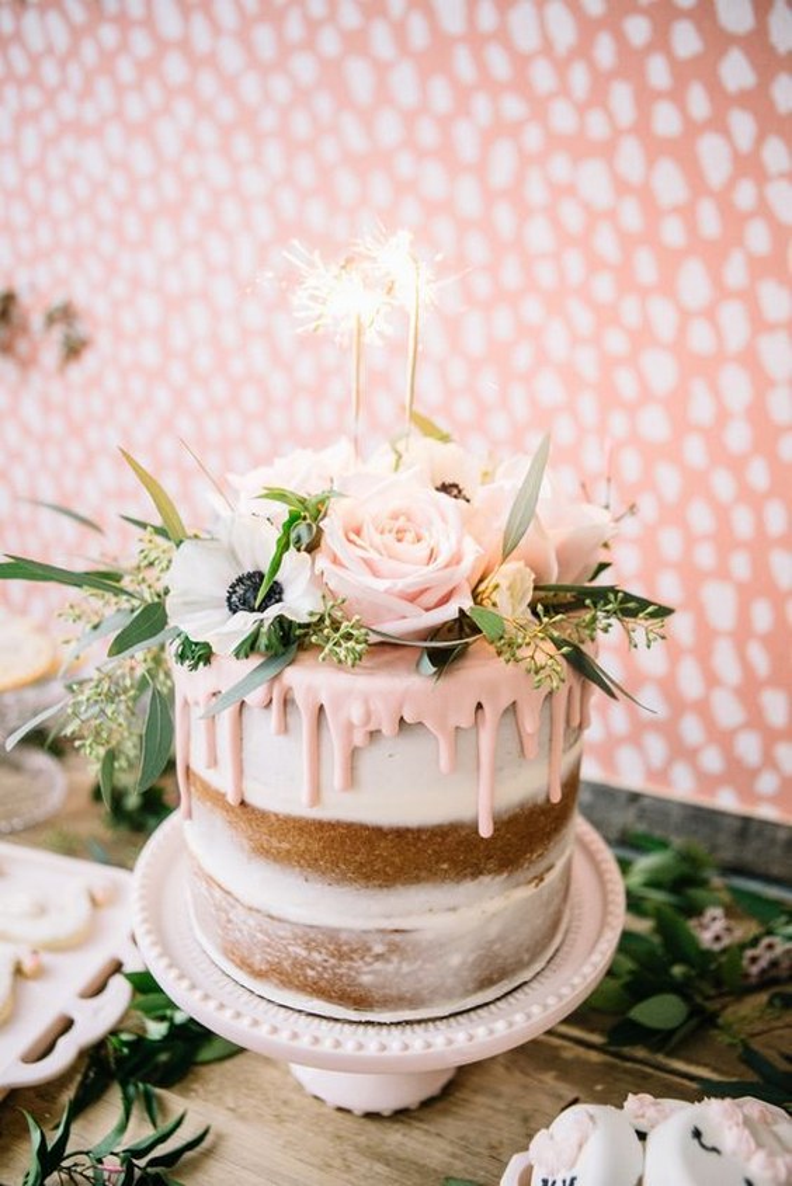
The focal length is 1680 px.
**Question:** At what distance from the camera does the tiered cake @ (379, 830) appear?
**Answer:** About 67.6 cm.

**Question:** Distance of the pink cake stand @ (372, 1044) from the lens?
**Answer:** About 69.3 cm.

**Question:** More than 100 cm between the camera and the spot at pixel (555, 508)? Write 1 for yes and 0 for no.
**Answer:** 0

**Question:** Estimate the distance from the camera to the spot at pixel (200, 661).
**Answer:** About 68.5 cm.

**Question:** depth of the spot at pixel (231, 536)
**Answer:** About 68.3 cm.

